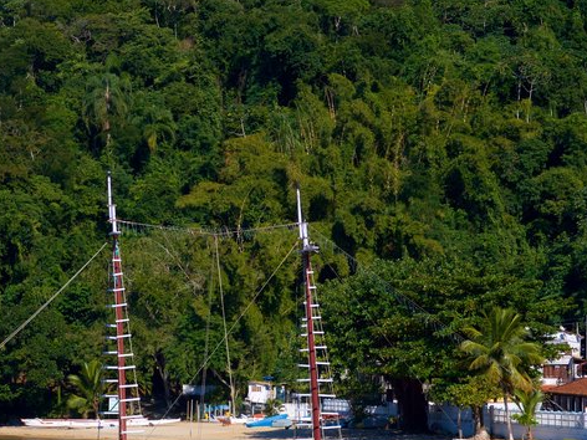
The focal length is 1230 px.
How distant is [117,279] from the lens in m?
44.9

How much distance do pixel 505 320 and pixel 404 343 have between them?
6.45 m

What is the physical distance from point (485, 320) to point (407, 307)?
5.17 m

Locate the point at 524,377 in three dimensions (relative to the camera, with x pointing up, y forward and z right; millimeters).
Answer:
(-8876, 69307, 13008)

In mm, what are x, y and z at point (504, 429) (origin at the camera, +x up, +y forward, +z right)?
(-12565, 73576, 12635)

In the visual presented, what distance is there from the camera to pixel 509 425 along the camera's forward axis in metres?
70.6

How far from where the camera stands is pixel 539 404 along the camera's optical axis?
75.9m

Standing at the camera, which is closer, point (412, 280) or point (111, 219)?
point (111, 219)

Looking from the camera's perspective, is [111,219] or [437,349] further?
[437,349]

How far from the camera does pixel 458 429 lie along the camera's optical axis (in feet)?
252

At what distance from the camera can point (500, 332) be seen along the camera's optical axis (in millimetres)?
69619

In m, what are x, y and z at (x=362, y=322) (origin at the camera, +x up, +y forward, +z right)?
(-6.46, 77.38, 4.34)

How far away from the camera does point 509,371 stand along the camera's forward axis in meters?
68.9

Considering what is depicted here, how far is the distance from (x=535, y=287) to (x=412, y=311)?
25.0 ft

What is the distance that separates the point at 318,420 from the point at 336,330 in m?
37.2

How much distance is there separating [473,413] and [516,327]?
23.8 feet

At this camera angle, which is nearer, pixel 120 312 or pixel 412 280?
pixel 120 312

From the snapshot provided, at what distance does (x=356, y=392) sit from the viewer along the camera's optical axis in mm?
78188

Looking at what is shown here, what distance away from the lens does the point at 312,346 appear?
43.1m

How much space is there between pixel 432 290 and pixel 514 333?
228 inches

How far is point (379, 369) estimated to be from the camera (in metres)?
74.0
